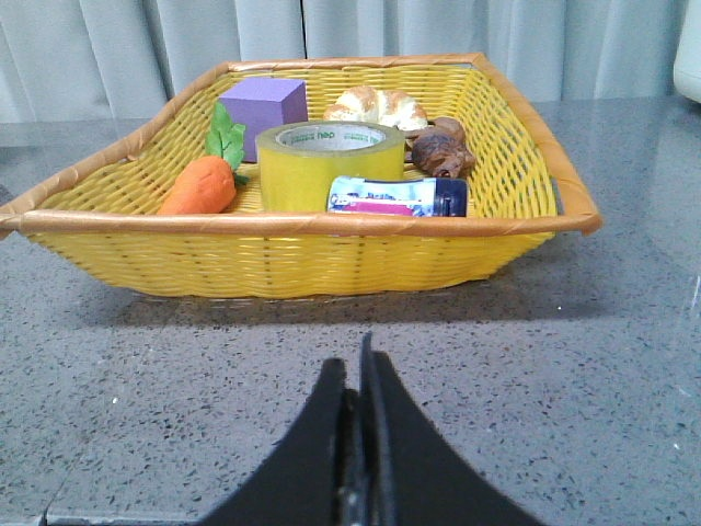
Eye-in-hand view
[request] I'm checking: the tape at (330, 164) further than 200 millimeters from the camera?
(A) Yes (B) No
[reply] A
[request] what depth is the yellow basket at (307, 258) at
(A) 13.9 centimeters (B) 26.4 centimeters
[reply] B
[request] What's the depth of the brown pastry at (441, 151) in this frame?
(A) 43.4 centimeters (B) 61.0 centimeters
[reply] A
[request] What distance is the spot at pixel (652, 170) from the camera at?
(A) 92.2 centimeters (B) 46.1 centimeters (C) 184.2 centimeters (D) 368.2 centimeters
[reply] B
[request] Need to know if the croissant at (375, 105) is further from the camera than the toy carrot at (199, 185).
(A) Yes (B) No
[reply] A
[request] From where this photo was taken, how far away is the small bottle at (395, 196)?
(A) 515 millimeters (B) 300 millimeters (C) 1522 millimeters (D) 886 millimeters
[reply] B
